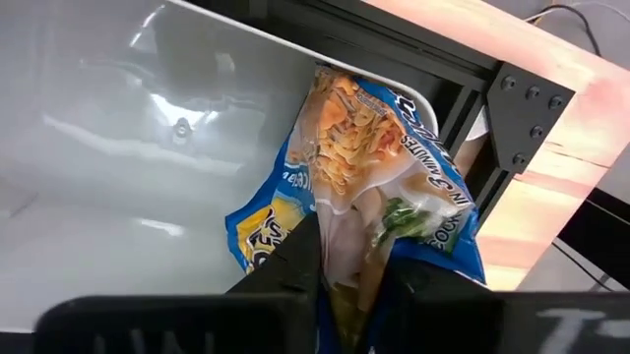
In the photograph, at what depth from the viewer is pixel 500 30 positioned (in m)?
0.186

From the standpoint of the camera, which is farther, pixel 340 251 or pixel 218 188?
pixel 218 188

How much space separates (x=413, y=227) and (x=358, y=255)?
1.5cm

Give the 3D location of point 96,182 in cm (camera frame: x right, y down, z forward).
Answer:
(-12.3, 0.4, 18.1)

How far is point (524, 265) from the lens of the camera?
0.948 feet

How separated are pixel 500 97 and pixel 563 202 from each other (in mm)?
141

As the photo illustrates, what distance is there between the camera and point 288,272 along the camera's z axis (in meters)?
0.066

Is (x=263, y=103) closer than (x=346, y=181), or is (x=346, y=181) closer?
(x=346, y=181)

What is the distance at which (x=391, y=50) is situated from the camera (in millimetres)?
158

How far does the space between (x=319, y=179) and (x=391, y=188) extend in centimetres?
2.3

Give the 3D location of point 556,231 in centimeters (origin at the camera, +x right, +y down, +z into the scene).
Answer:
(21.2, 4.9, 27.6)

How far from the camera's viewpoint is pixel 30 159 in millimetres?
170

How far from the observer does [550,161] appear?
0.237 metres

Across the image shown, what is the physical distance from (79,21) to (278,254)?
151 mm

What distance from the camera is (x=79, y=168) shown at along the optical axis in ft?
0.577

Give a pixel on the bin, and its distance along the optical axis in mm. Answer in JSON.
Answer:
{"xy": [128, 147], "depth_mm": 175}

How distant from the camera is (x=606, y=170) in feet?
0.825

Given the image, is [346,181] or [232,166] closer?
[346,181]
